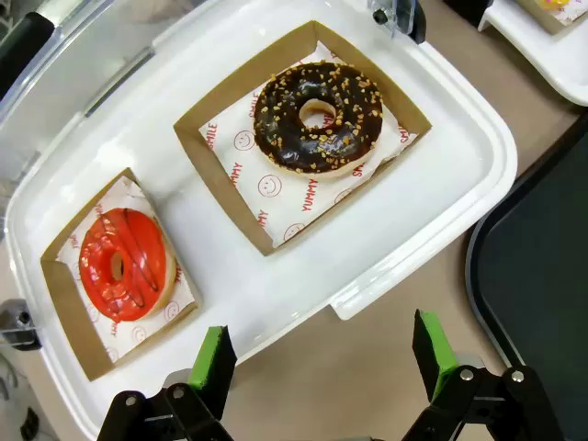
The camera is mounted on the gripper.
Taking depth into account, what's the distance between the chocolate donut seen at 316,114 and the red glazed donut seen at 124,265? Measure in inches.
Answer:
7.2 in
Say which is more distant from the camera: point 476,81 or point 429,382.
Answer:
Point 476,81
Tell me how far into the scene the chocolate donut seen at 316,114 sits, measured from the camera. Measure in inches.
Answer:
9.3 in
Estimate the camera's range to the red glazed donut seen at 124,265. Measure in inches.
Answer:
8.9 in
